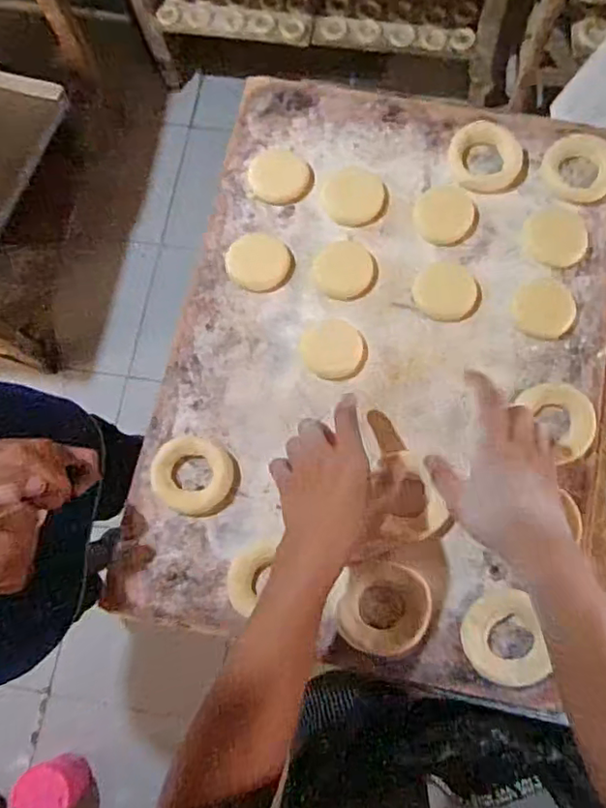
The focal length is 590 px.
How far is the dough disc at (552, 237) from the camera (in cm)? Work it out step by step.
Edges: (523, 237), (589, 237)
Actual size ≈ 6.8 cm
Size in the image = 589 - 523 = 66 px
Distance = focal length · actual size / size in the image = 590 · 6.8 / 66 = 60.8 cm
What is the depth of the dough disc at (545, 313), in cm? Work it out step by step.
Edges: (513, 308), (576, 308)
Actual size ≈ 6.3 cm
Size in the image = 576 - 513 = 63 px
Distance = focal length · actual size / size in the image = 590 · 6.3 / 63 = 59.0 cm
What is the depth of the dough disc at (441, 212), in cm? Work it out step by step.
Edges: (412, 215), (478, 215)
Actual size ≈ 6.8 cm
Size in the image = 478 - 412 = 66 px
Distance = focal length · actual size / size in the image = 590 · 6.8 / 66 = 60.8 cm
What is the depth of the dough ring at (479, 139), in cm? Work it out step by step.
Edges: (447, 157), (525, 157)
Actual size ≈ 8.2 cm
Size in the image = 525 - 447 = 78 px
Distance = focal length · actual size / size in the image = 590 · 8.2 / 78 = 62.0 cm
